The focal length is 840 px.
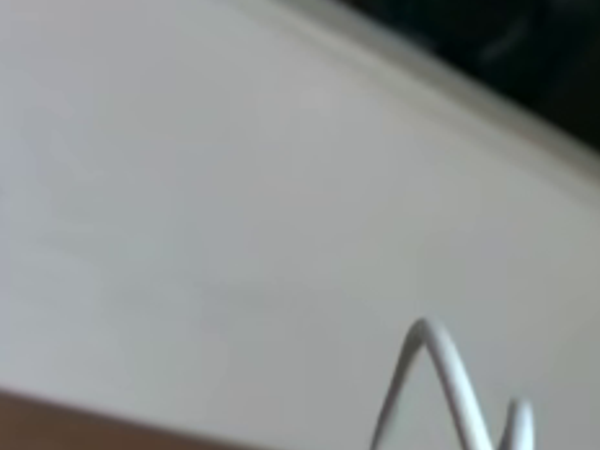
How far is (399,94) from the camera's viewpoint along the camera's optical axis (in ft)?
2.115

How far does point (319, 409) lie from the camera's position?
0.783 m

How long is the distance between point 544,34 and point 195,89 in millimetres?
333

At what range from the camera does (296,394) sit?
768 mm

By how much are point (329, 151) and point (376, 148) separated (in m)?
0.036

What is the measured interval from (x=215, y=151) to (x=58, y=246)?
5.09 inches

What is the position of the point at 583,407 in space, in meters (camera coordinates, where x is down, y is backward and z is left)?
(0.195, -0.850, -0.297)

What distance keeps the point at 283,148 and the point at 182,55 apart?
98mm

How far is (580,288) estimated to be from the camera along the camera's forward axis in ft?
2.524

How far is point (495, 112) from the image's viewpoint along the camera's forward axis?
2.254 ft

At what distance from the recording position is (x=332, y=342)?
747 mm

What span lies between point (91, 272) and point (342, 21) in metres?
0.261

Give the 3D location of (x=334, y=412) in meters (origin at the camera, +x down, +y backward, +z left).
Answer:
(0.172, -0.788, -0.035)

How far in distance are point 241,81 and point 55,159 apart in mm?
134

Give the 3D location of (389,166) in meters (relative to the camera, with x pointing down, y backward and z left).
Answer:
(-0.046, -0.673, -0.072)

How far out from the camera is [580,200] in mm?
721

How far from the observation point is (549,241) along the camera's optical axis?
738 mm

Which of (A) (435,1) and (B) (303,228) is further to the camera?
(A) (435,1)

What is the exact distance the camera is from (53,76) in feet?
1.958

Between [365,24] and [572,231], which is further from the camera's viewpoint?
[572,231]
